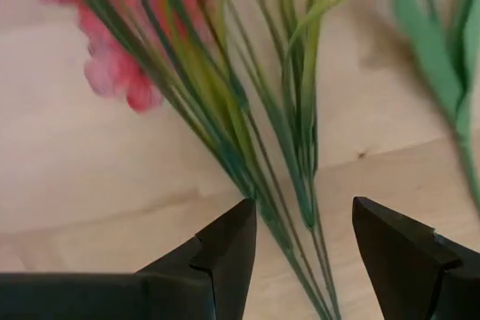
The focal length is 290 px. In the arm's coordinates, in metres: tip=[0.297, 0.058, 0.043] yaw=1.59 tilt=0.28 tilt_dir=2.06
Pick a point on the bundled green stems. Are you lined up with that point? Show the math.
Bundled green stems: at (302, 193)
Going straight down, the gripper lands at: (272, 178)
Gap right in the image ~ 0.017 m
Gap up in the image ~ -0.010 m
Image right, in the arm's axes = (cos(yaw), sin(yaw)) = (cos(1.59), sin(1.59)) = (-0.019, 1.000)
Image up, in the arm's axes = (-sin(yaw), cos(yaw)) = (-1.000, -0.019)
Move = gap right * image right + gap up * image up = 0.017 * (-0.019, 1.000) + (-0.010) * (-1.000, -0.019) = (0.010, 0.017) m
Target = tip + move = (0.297, 0.058) + (0.010, 0.017) = (0.307, 0.075) m
Distance to move = sqrt(0.010**2 + 0.017**2) = 0.01972 m
Lined up (within 0.02 m)? 0.01972 < 0.02, so yes
